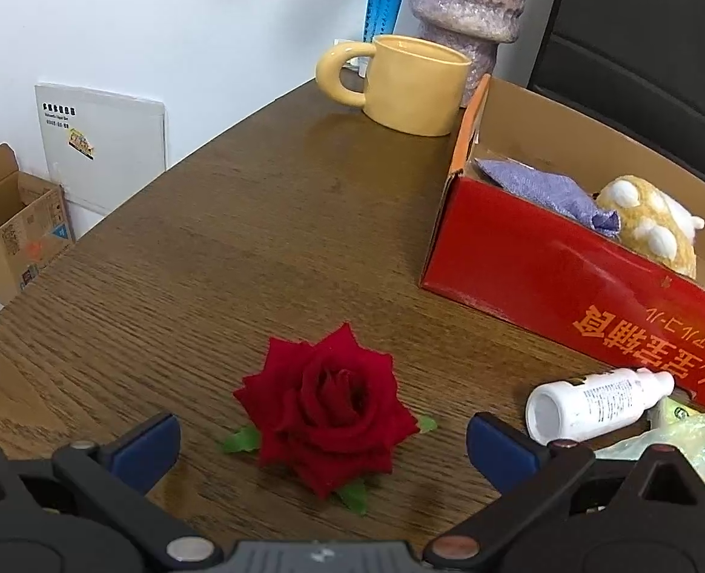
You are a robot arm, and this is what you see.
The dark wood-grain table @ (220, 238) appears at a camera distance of 9.6 inches.
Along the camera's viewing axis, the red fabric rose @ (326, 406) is 5.6 inches out.
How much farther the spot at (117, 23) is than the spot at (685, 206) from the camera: 12.4 inches.
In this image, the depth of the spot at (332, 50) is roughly 14.6 inches.
